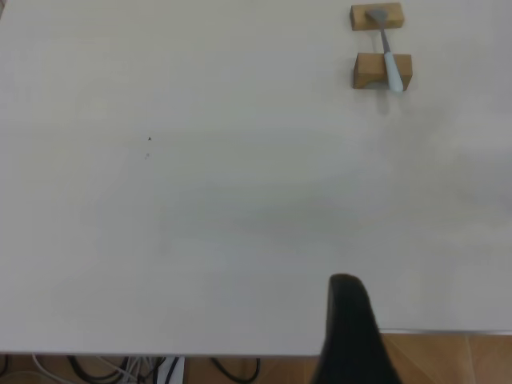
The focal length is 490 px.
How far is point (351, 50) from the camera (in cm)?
60.5
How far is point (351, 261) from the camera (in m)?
0.483
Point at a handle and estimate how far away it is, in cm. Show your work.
Location: (394, 75)
Endpoints: (385, 53), (398, 92)
Apparent span = √((398 − 385)² + (92 − 53)²) = 41 px
Real span ≈ 4.8 cm
Distance = focal length × real span ÷ apparent span = 490 × 4.8 ÷ 41 = 57.4 cm
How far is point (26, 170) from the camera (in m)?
0.545
